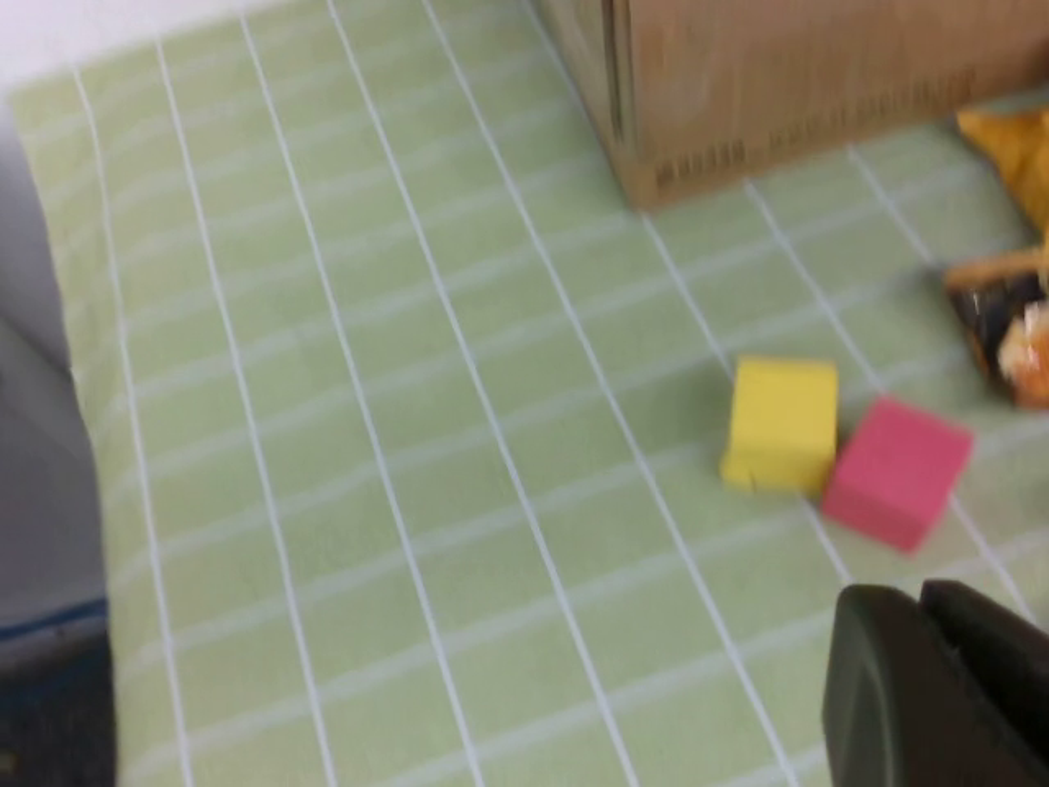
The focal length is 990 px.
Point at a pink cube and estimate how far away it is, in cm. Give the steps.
Location: (897, 473)
Edge pixels: (866, 534), (925, 411)
Size in pixels = sqrt((925 - 866)^2 + (534 - 411)^2) = 136 px
Physical size: about 5.0 cm
Depth = focal length * physical size / size in pixels = 990 * 5.0 / 136 = 36.4 cm
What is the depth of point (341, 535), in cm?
40.7
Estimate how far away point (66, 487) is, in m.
0.938
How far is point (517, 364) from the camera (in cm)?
43.9
